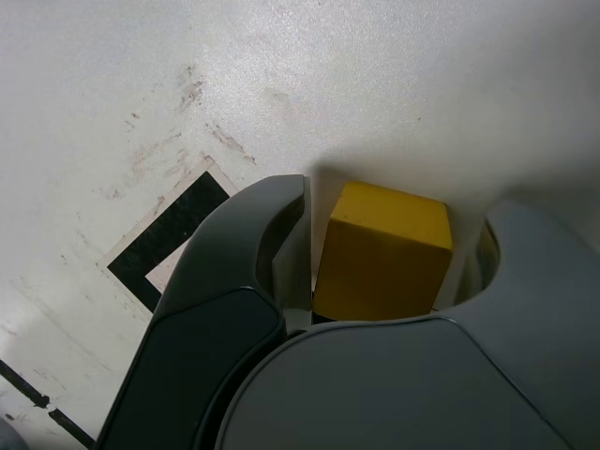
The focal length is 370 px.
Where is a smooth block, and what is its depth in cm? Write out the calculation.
Location: (383, 259)
Edges: (323, 245), (445, 274)
Apparent span = √((445 - 323)² + (274 - 245)²) = 125 px
Real span ≈ 3.8 cm
Distance = focal length · real span / apparent span = 370 · 3.8 / 125 = 11.2 cm
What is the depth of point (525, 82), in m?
0.118
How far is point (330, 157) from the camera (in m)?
0.148
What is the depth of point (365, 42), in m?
0.127
